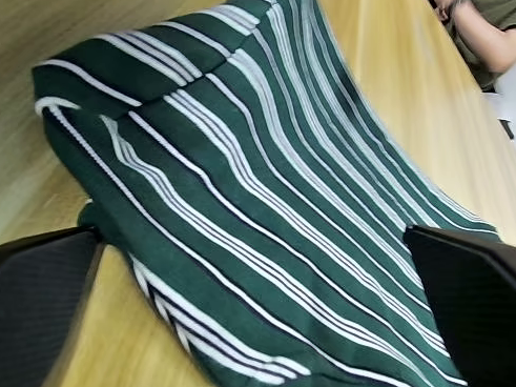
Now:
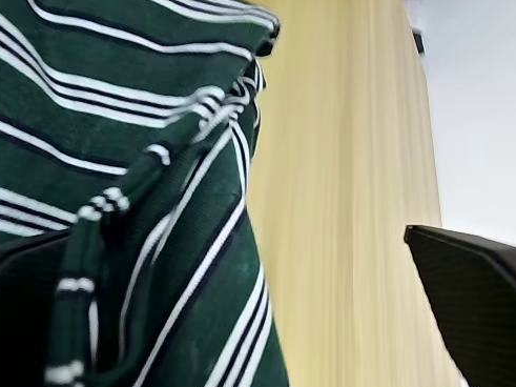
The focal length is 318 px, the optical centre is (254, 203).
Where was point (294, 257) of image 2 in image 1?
hidden
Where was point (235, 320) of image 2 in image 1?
hidden
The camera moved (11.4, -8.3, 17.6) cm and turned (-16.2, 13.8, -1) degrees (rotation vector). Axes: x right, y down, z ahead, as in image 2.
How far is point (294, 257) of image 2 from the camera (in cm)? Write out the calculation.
In image 1: hidden, so can't triangulate
Depth ≈ 20.0 cm
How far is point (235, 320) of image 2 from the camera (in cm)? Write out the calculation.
In image 1: hidden, so can't triangulate
Depth ≈ 12.5 cm
